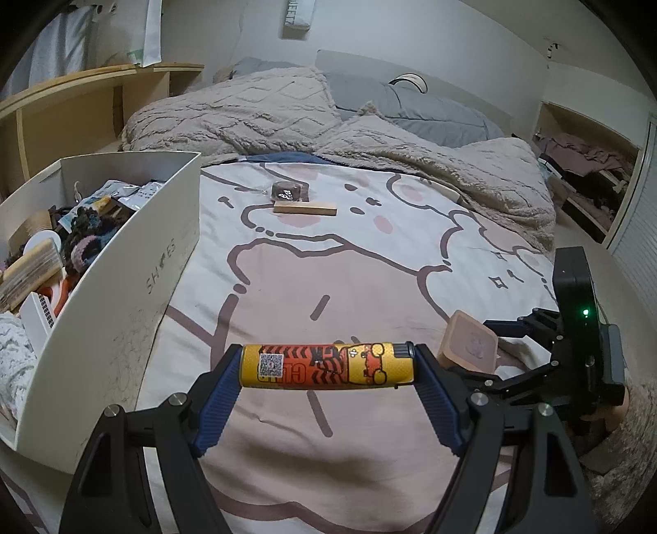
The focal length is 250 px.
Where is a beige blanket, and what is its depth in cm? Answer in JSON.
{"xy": [246, 119], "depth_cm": 52.1}
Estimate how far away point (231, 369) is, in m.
0.094
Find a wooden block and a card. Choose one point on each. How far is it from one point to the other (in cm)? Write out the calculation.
Wooden block: pixel (305, 210), depth ≈ 37.5 cm
Card: pixel (468, 345), depth ≈ 21.4 cm
Difference in the image plane ≈ 24.3 cm
Depth difference = 37.5 − 21.4 = 16.1 cm
Straight-line distance = √(difference in the image plane² + depth difference²) = √(24.3² + 16.1²) = 29.1 cm
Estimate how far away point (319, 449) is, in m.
0.147
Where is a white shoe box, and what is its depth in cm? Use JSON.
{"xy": [123, 288], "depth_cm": 12.5}
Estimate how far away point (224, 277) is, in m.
0.255
